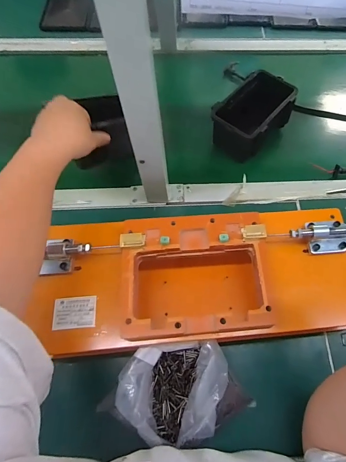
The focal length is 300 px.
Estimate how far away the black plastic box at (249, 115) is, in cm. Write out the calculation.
Edges: (216, 147), (285, 81)
Real span ≈ 19.3 cm
Span in pixels = √((285 - 216)² + (147 - 81)²) = 95 px
Distance from the camera = focal length · real span / span in pixels = 300 · 19.3 / 95 = 60.9 cm
